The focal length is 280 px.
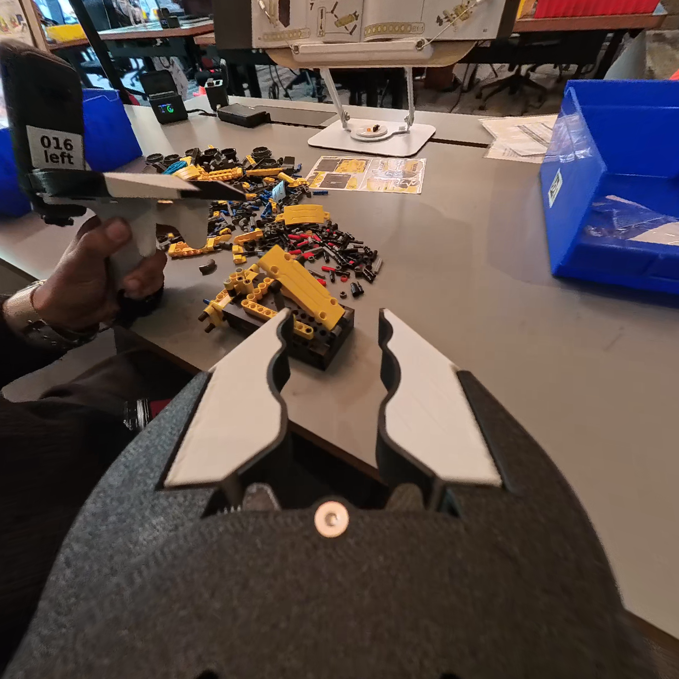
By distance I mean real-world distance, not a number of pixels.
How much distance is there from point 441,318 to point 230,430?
0.781ft

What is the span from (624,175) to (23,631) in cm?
73.9

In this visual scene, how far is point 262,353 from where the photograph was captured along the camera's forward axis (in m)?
0.101

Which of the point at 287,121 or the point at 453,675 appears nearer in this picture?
the point at 453,675

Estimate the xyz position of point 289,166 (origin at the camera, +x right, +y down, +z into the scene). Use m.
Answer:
(-0.087, -0.300, 0.493)

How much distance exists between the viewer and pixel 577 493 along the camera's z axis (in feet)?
0.576

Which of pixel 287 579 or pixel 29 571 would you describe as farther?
pixel 29 571

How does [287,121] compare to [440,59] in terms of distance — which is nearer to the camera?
[440,59]

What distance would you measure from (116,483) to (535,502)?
0.290 feet

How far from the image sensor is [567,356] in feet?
0.772

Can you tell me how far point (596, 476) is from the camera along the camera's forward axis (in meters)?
0.180

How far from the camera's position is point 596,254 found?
0.248 m

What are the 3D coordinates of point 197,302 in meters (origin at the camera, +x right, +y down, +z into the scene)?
(-0.153, -0.040, 0.307)

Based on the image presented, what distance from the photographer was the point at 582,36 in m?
1.190

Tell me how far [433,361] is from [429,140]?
61.4cm

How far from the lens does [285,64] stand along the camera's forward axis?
0.470 meters

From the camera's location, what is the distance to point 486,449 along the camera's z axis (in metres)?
0.069
